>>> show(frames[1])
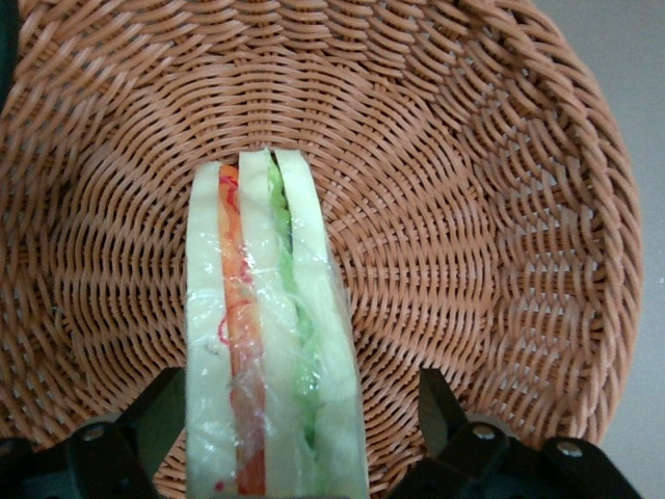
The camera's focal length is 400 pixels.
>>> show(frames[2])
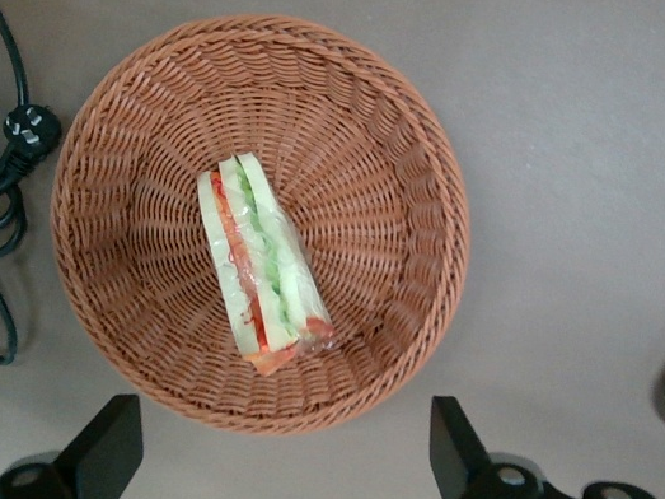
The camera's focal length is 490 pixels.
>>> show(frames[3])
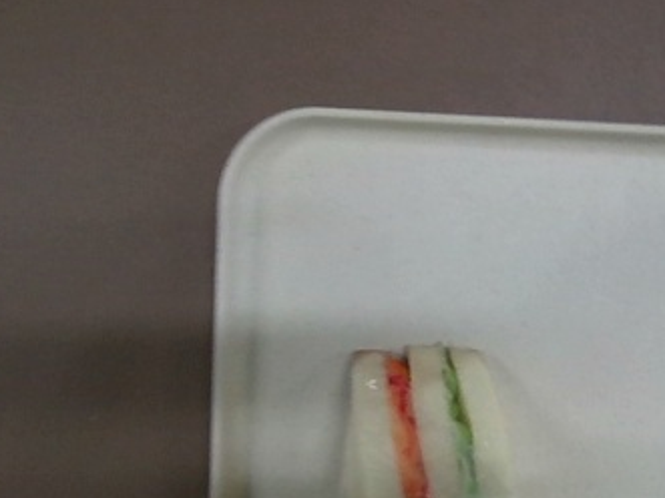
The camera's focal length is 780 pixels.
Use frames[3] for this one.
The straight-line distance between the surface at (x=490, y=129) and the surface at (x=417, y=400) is 10 centimeters.
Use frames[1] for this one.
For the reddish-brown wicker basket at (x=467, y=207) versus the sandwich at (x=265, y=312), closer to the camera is the sandwich.
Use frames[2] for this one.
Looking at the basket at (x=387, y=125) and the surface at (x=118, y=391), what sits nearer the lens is the basket at (x=387, y=125).
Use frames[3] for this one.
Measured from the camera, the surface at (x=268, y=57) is 30 centimeters away.
